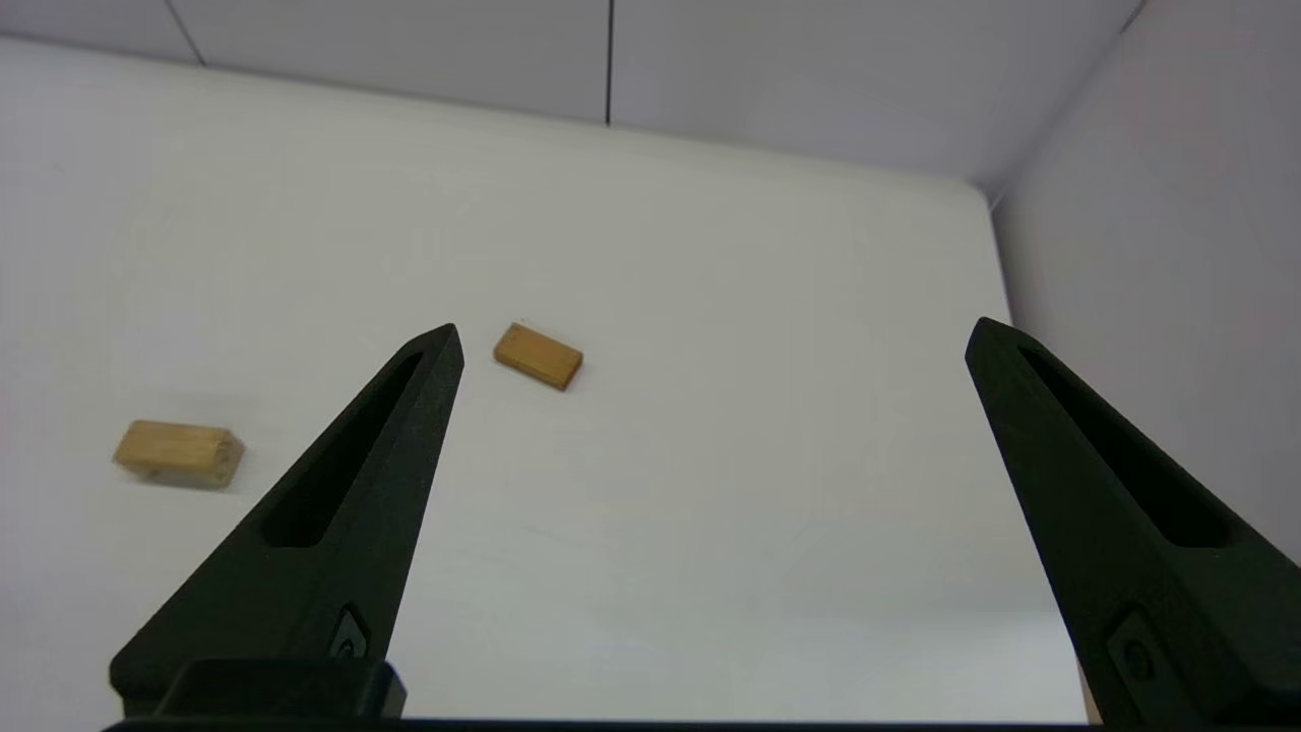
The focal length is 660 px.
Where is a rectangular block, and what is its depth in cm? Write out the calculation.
Pixel: (535, 354)
Endpoints: (501, 339), (574, 372)
Size in pixels = √((574 - 501)² + (372 - 339)²) = 80 px
Physical size ≈ 5.9 cm
Distance from the camera = focal length · physical size / size in pixels = 660 · 5.9 / 80 = 48.7 cm
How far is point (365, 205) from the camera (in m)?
0.548
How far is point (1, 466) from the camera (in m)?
0.416
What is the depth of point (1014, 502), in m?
0.460
